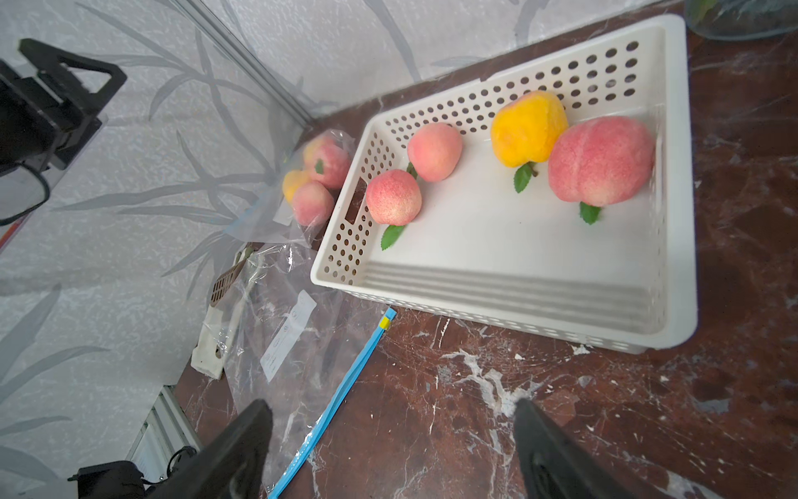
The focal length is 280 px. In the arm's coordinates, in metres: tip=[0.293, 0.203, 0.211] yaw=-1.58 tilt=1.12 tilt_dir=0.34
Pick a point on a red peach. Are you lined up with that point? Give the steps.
Red peach: pixel (392, 191)
Where the gripper would land if lowered vertically: (527, 427)
Gap right in the picture ~ -0.092 m
Gap up in the picture ~ 0.241 m
Picture right, in the arm's axes = (cos(yaw), sin(yaw)) = (cos(-1.58), sin(-1.58)) = (-0.009, -1.000)
Picture up, in the arm's axes = (-sin(yaw), cos(yaw)) = (1.000, -0.009)
Move = gap right * picture right + gap up * picture up = -0.092 * (-0.009, -1.000) + 0.241 * (1.000, -0.009) = (0.242, 0.090) m
New position = tip + move = (0.293, 0.203) + (0.242, 0.090) = (0.535, 0.293) m
Distance to move = sqrt(0.242**2 + 0.090**2) = 0.258 m
Lined up (within 0.02 m)? 0.258 >= 0.02, so no
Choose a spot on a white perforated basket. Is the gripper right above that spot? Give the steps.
White perforated basket: pixel (500, 258)
Where the gripper would land if lowered vertically: (527, 427)
Gap right in the picture ~ 0.007 m (as if seen from straight overhead; perspective puts the point's pixel left of the landing spot)
Gap up in the picture ~ 0.151 m
Picture right, in the arm's axes = (cos(yaw), sin(yaw)) = (cos(-1.58), sin(-1.58)) = (-0.009, -1.000)
Picture up, in the arm's axes = (-sin(yaw), cos(yaw)) = (1.000, -0.009)
Move = gap right * picture right + gap up * picture up = 0.007 * (-0.009, -1.000) + 0.151 * (1.000, -0.009) = (0.151, -0.008) m
New position = tip + move = (0.293, 0.203) + (0.151, -0.008) = (0.444, 0.195) m
Distance to move = sqrt(0.151**2 + (-0.008)**2) = 0.151 m
Lined up (within 0.02 m)? 0.151 >= 0.02, so no
